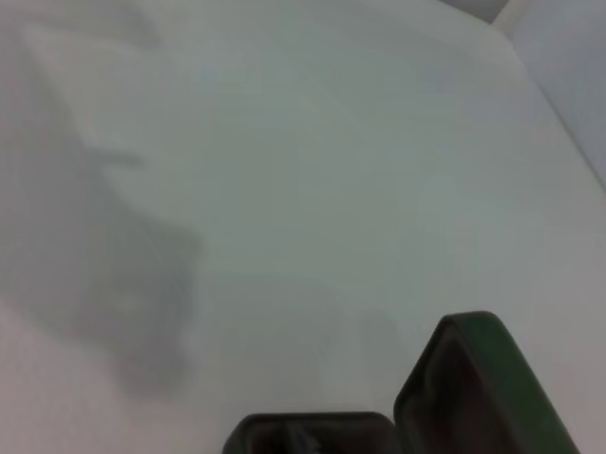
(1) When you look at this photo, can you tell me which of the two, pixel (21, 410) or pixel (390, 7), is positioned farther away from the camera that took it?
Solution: Pixel (390, 7)
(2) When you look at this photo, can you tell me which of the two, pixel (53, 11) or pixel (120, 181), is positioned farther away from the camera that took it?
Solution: Pixel (53, 11)
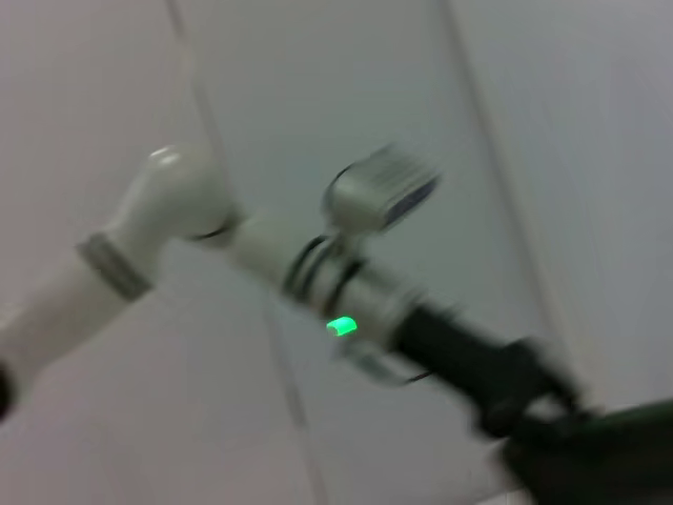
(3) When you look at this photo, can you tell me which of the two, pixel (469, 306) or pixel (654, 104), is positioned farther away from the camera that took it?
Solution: Pixel (469, 306)
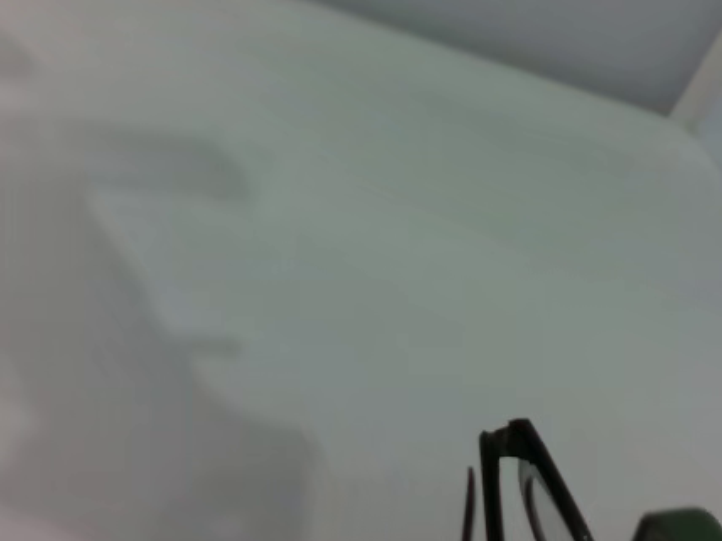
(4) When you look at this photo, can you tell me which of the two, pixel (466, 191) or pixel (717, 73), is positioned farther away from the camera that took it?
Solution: Pixel (717, 73)
